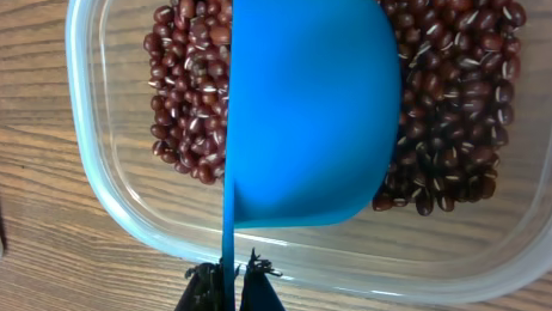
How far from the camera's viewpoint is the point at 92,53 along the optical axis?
0.131m

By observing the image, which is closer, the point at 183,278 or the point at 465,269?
the point at 465,269

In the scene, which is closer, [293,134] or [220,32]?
[293,134]

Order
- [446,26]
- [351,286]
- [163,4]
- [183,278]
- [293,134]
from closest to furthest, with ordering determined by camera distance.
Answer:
[293,134] → [446,26] → [163,4] → [351,286] → [183,278]

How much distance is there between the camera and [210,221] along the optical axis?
224 millimetres

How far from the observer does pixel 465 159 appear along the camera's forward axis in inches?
5.54

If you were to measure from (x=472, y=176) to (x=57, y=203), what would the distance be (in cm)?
24.3

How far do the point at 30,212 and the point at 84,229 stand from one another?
0.046 m

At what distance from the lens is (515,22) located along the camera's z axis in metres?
0.124

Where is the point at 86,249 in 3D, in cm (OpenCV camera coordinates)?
(-13.0, 6.4, 25.6)

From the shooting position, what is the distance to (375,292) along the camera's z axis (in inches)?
8.24

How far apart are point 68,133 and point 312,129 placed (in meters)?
0.187

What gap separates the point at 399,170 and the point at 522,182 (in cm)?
6.6

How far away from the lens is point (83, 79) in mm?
132

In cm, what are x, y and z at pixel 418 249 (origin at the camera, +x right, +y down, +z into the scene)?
(7.0, 4.6, 19.9)

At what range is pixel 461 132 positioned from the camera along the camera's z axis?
0.459 ft

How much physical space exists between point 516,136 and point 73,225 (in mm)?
258

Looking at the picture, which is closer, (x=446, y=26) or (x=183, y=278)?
(x=446, y=26)

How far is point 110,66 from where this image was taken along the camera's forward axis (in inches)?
8.21

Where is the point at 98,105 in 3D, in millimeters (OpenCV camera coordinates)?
(-66, -18, 138)

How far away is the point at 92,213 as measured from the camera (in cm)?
24.5

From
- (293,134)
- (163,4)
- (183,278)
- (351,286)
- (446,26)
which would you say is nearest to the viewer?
(293,134)
